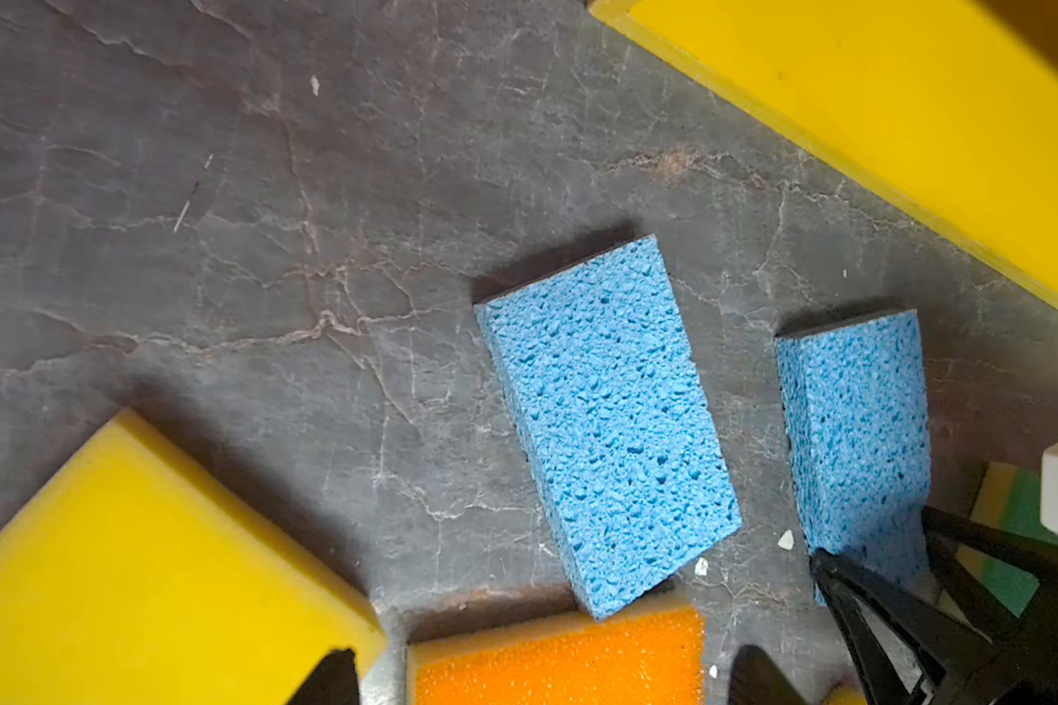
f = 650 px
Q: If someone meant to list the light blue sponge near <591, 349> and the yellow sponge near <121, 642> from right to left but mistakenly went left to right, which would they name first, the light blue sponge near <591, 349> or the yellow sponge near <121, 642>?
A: the yellow sponge
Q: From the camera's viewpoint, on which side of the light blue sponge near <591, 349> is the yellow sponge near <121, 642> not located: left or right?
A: right
